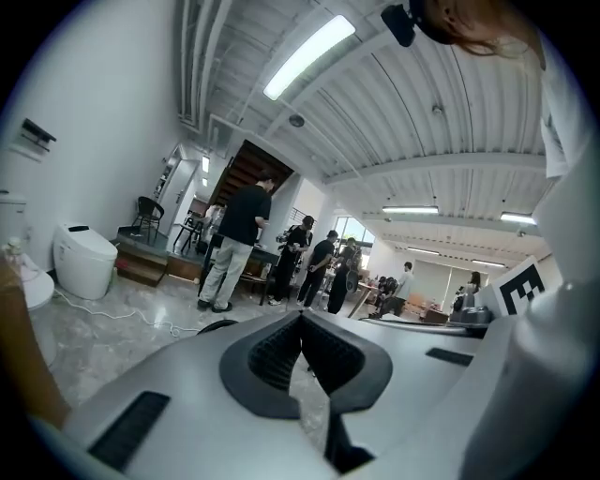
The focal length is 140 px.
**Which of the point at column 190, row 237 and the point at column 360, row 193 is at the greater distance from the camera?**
the point at column 360, row 193

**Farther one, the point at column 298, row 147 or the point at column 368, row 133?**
the point at column 298, row 147

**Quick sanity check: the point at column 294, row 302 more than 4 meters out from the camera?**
no

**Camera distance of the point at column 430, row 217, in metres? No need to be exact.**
about 2.7 meters

